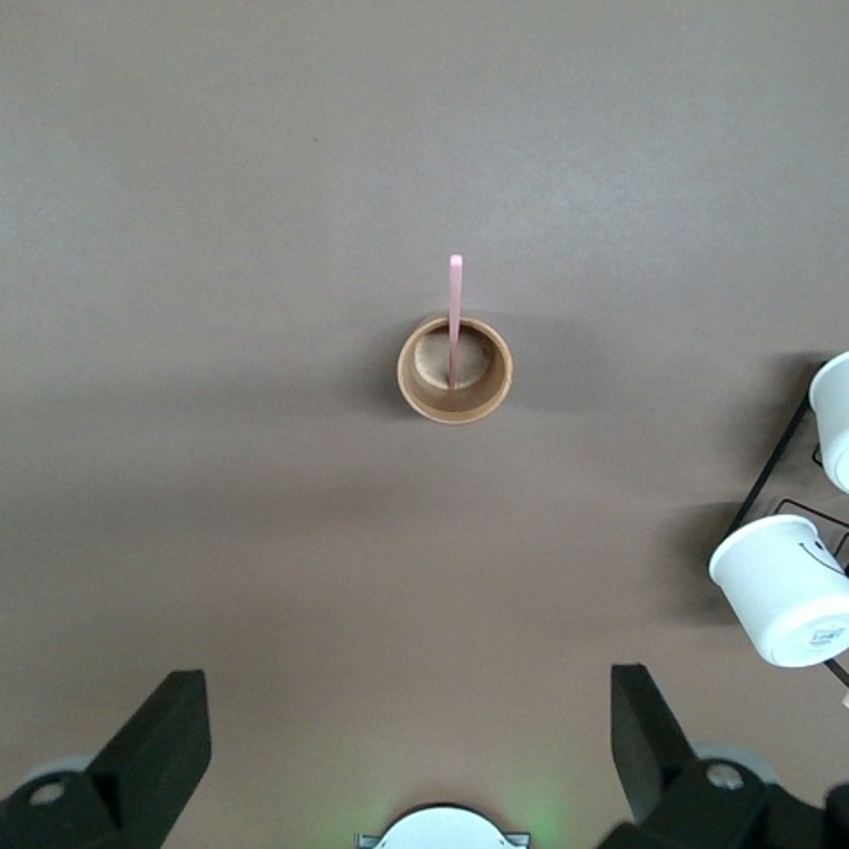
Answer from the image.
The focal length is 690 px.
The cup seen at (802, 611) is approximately 83 millimetres in width.
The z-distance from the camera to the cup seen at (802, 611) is 489 millimetres.
